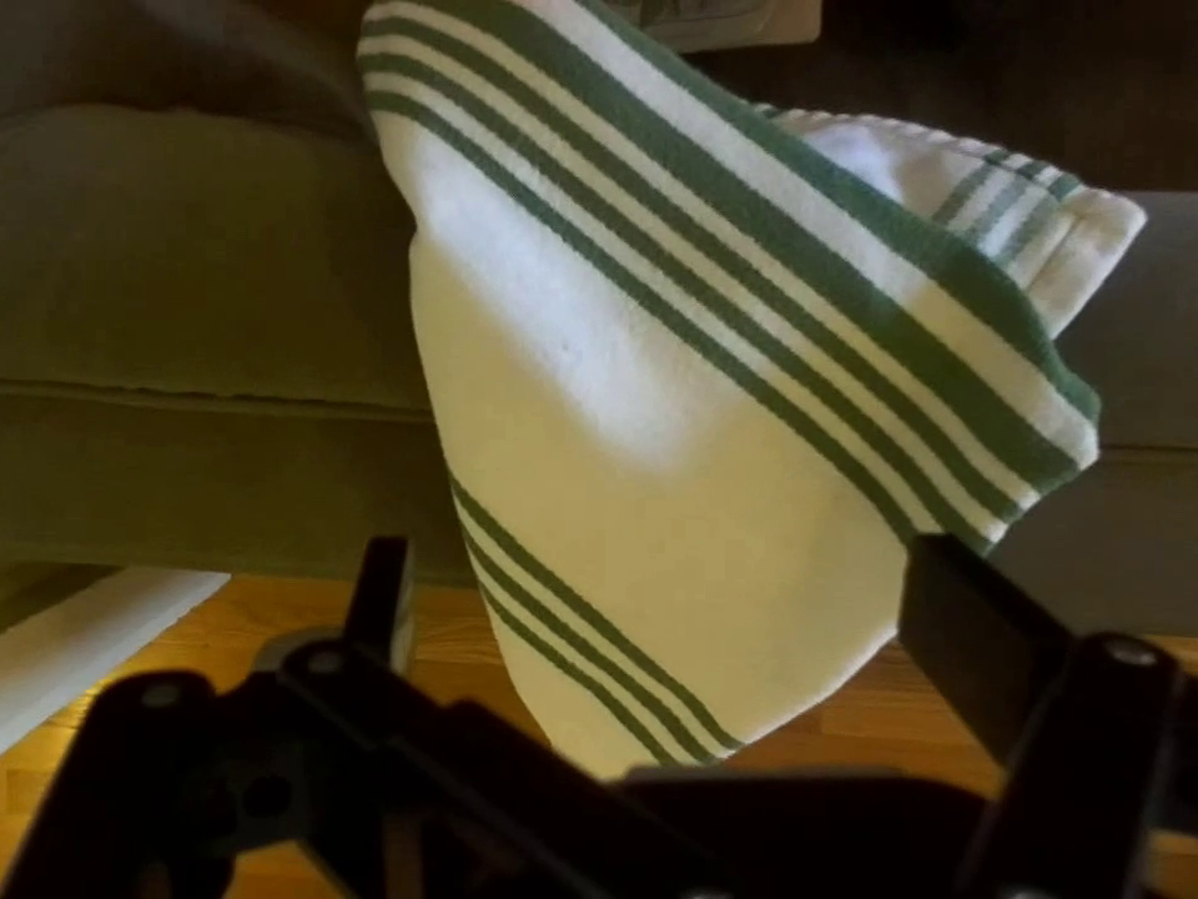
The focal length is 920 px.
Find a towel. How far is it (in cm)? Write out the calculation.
Position in the image: (749, 295)
Edges: (432, 405), (1117, 260)
Size in pixels = √((1117 − 432)² + (405 − 260)²) = 700 px
Actual size ≈ 22.0 cm
Distance from the camera = focal length × actual size / size in pixels = 920 × 22.0 / 700 = 28.9 cm
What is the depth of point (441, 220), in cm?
26.8
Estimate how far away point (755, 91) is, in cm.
52.2
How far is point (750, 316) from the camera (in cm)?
27.6
